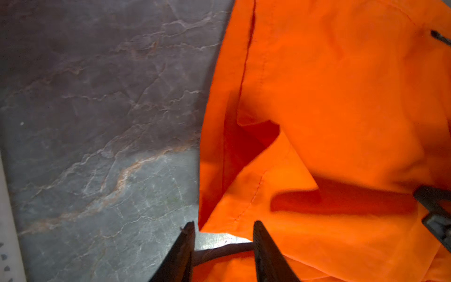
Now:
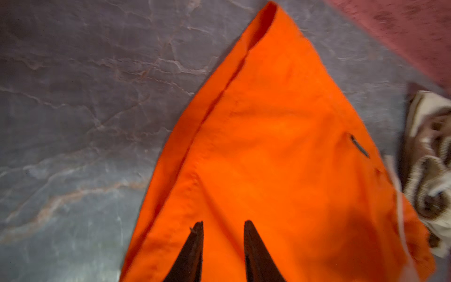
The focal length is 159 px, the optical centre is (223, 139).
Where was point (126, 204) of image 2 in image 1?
[175, 166]
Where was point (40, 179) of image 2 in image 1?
[110, 158]
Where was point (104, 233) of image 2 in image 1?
[166, 192]
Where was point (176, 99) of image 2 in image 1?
[189, 59]
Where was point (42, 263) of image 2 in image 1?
[131, 218]
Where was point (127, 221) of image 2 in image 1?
[180, 179]
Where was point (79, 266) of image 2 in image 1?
[156, 218]
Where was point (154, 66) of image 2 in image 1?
[161, 33]
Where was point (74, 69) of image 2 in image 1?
[102, 63]
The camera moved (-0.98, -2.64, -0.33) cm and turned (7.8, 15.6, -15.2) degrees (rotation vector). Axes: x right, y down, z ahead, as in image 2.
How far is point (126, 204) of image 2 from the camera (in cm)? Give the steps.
Same point in image 1: (175, 166)
Lens distortion: small, but non-square pixels can throw off triangulation
Estimated depth ≈ 13.4 cm
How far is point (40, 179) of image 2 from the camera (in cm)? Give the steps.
Same point in image 1: (110, 158)
Lens distortion: small
With the camera's turn undone = (110, 158) rotated by (-7.8, -15.6, 15.2) degrees = (19, 142)
Disparity in y = 142 - 179 = -37 px
Pixels from centre = 142 - 139 = 3 px
Depth = (focal length × move down - pixels from centre × move ahead) / disparity = (159 × (-2.64) - 3 × (-0.33)) / (-37) = (-419.76 - (-0.99)) / (-37) = -418.77 / (-37) = 11.3 cm
